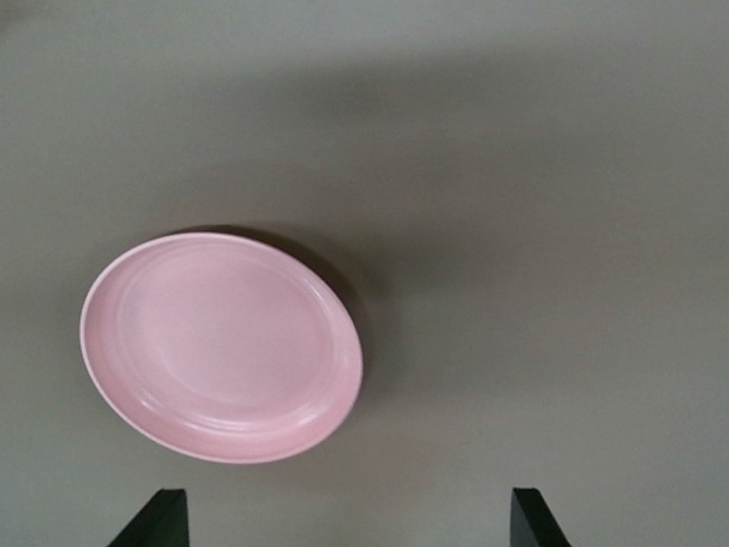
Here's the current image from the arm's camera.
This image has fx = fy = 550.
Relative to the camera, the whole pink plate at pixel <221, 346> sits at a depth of 41.3cm.
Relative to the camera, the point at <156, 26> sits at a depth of 31.9cm.
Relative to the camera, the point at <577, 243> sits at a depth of 36.7cm.
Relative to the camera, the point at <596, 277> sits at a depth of 37.8cm.
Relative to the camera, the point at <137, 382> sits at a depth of 42.2cm.
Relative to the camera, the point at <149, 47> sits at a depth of 32.4cm.
